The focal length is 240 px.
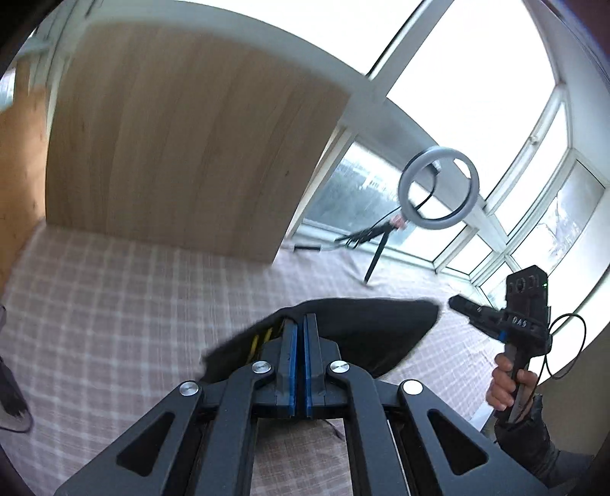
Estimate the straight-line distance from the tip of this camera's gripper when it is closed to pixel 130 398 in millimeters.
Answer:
231

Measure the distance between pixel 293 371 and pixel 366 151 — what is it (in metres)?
0.636

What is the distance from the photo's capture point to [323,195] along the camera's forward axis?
2.165ft

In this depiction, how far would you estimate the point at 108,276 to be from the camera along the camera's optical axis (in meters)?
0.256

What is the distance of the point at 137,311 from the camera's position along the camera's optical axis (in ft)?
0.826

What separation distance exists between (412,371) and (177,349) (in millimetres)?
522

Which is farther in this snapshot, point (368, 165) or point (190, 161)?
point (368, 165)

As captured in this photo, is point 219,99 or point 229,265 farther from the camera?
point 229,265

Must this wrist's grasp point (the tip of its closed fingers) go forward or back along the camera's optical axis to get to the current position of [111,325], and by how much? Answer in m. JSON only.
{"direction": "forward", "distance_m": 0.086}

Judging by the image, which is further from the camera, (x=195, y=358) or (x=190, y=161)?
(x=190, y=161)

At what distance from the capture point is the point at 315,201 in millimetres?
664

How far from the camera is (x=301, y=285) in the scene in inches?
18.04

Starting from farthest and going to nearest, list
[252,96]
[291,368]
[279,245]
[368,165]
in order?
[368,165], [279,245], [252,96], [291,368]

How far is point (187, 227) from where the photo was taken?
404 mm

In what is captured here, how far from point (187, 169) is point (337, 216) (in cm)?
49.8

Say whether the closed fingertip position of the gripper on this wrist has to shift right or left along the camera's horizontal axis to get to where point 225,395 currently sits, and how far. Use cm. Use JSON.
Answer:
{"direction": "left", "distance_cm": 2.3}

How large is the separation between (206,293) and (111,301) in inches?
5.87

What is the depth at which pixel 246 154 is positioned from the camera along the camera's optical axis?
0.373m

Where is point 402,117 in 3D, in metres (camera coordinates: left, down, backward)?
(-0.240, -0.335, -0.450)

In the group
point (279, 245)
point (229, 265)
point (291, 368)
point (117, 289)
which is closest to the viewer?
point (291, 368)

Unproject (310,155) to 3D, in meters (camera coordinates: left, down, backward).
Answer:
(-0.016, -0.195, -0.416)

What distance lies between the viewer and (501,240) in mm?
1126

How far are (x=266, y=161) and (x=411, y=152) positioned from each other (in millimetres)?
402

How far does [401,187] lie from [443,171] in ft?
0.641

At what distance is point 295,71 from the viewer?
0.310m

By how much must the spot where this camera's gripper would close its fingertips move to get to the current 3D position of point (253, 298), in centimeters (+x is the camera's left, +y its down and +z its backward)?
(7.9, 3.1, -24.6)

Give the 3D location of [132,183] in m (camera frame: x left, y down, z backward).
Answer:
(0.295, -0.130, -0.316)
